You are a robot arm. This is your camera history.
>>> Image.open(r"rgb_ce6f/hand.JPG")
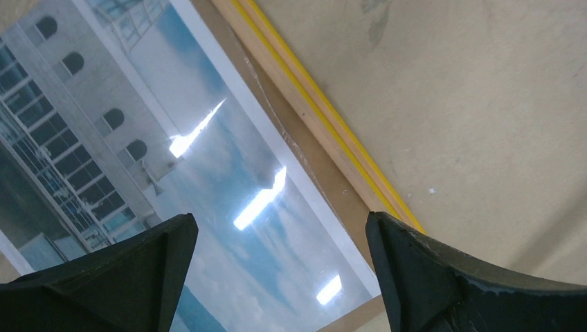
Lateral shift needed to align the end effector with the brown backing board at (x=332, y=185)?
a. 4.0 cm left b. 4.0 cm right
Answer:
b
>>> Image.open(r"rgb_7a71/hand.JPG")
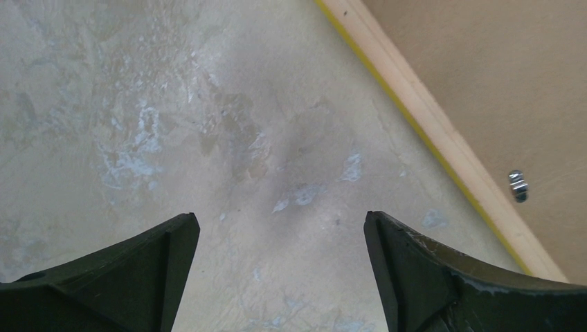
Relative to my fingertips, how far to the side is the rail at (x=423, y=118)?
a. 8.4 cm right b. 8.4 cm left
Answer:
a
